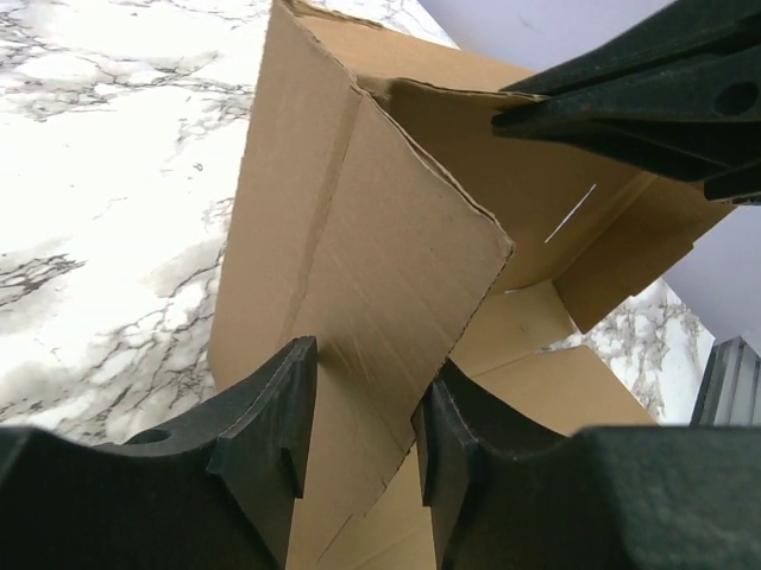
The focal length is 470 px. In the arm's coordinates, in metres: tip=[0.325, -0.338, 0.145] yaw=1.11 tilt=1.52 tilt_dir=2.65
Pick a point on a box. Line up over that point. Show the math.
Box: at (387, 219)
Going straight down, the gripper lands at: (250, 456)
Offset right in the picture ≈ -0.017 m, ignoring height (the point only appears right of the landing spot because of the viewpoint)
Offset up in the picture ≈ 0.008 m
Picture right, in the arm's axes = (cos(yaw), sin(yaw)) = (cos(1.11), sin(1.11)) = (0.445, 0.896)
Picture up, in the arm's axes = (-sin(yaw), cos(yaw)) = (-0.896, 0.445)
Move = offset right · picture right + offset up · picture up = -0.017 · (0.445, 0.896) + 0.008 · (-0.896, 0.445) = (-0.015, -0.012) m
Target = tip + move = (0.325, -0.338) + (-0.015, -0.012) = (0.310, -0.350) m
Distance to move = √((-0.015)² + (-0.012)²) = 0.019 m
Lined up before the move (within 0.02 m)? 0.019 < 0.02, so yes
